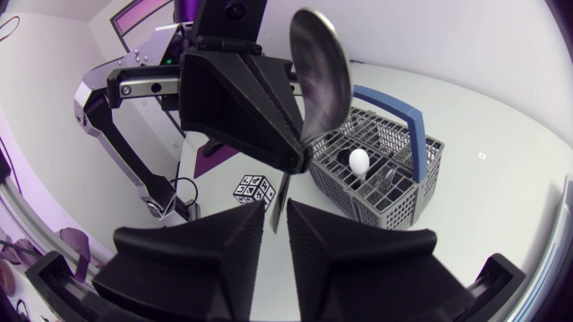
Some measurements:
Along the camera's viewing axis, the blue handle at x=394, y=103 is 184 millimetres out.
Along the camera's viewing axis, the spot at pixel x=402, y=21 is 509 millimetres out.
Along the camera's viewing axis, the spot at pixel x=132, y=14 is 1821 millimetres out.
